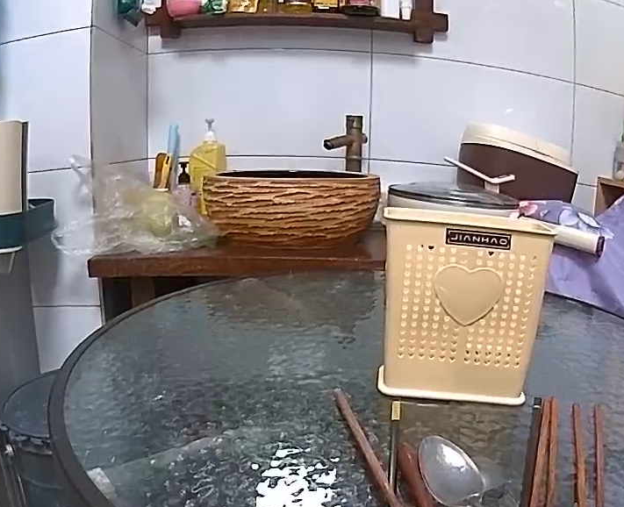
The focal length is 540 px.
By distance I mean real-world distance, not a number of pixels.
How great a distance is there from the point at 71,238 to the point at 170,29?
67.5cm

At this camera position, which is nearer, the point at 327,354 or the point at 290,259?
the point at 327,354

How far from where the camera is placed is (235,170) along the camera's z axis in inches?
56.80

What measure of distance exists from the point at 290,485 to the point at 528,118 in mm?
1389

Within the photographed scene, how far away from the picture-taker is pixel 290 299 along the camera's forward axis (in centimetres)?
75.1

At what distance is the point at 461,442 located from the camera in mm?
379

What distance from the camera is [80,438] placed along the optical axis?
0.37 metres

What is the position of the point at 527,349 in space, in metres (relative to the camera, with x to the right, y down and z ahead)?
(0.185, 0.075, 0.431)

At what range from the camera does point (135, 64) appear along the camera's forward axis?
1.28 meters

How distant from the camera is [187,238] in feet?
3.53

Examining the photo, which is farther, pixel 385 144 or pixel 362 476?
pixel 385 144

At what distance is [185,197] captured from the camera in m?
1.27

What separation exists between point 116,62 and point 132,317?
0.75 metres

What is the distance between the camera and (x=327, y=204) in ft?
3.43

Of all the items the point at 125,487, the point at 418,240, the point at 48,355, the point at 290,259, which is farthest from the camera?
the point at 48,355

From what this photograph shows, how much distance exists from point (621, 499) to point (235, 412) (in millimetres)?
308

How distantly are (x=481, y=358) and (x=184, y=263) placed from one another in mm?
697

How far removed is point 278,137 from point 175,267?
0.56 m

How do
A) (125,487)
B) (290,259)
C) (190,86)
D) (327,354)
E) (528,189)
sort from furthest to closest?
(190,86), (528,189), (290,259), (327,354), (125,487)

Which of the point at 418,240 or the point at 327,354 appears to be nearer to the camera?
the point at 418,240

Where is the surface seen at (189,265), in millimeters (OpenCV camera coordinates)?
(-233, 19, 1013)

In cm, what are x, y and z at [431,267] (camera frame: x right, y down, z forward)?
(9.6, 0.9, 42.7)

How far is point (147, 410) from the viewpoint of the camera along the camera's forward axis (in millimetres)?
418
